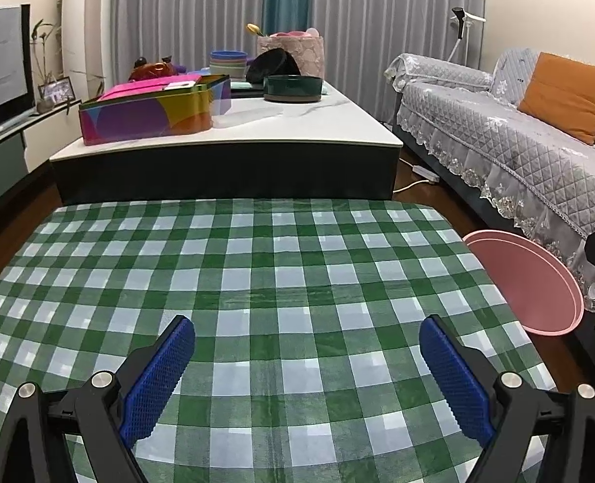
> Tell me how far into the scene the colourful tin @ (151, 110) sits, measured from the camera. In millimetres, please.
394 mm
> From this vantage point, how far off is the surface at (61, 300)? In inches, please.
10.6 in
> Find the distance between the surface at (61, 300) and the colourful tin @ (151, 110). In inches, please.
11.9 in
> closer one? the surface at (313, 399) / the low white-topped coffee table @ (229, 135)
the surface at (313, 399)
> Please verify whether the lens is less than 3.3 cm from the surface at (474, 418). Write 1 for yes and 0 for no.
0
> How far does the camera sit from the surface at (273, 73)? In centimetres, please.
71.0 cm
